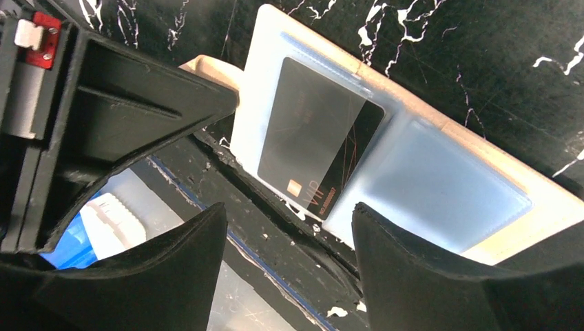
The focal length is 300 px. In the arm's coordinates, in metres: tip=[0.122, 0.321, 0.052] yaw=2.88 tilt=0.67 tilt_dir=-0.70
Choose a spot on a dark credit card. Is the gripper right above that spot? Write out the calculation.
Dark credit card: pixel (317, 145)
Going straight down, the gripper lands at: (318, 177)
Offset right in the picture ~ -0.003 m
Offset up in the picture ~ 0.021 m
Picture right, in the arm's axes = (cos(yaw), sin(yaw)) = (cos(2.88), sin(2.88)) = (-0.966, 0.259)
Picture up, in the arm's axes = (-sin(yaw), cos(yaw)) = (-0.259, -0.966)
Move = offset right * picture right + offset up * picture up = -0.003 * (-0.966, 0.259) + 0.021 * (-0.259, -0.966) = (-0.003, -0.021) m
Goal = tip + move = (0.122, 0.321) + (-0.003, -0.021) = (0.119, 0.300) m
Length of the move = sqrt((-0.003)**2 + (-0.021)**2) = 0.021 m
Lined up (within 0.02 m)? 0.021 >= 0.02, so no
